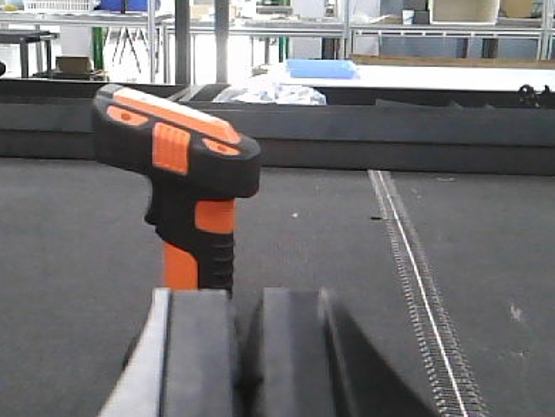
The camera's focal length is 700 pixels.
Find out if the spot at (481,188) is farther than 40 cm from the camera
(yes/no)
yes

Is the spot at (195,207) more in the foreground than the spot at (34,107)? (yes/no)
yes

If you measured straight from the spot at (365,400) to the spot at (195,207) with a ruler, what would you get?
About 34.1 cm, straight-line.

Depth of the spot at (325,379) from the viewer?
Depth: 9.3 cm.

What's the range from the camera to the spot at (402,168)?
96.7 cm from the camera.

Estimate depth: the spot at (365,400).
Approximately 8.8 cm.

